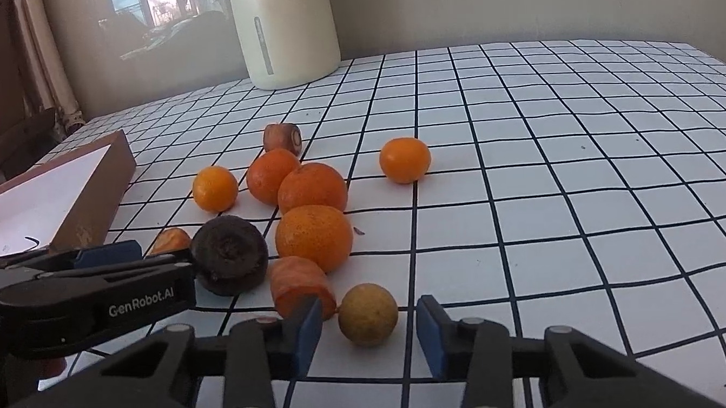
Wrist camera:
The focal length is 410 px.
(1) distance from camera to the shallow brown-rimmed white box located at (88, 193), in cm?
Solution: About 26.8 centimeters from the camera.
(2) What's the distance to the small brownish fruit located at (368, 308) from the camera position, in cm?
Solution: Maybe 15.6 centimeters.
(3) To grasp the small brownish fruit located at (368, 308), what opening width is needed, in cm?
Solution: Looks like 2.4 centimeters.
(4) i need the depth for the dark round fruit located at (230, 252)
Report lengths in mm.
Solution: 201 millimeters from the camera.
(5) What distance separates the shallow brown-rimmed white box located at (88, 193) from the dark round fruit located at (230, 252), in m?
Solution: 0.171 meters
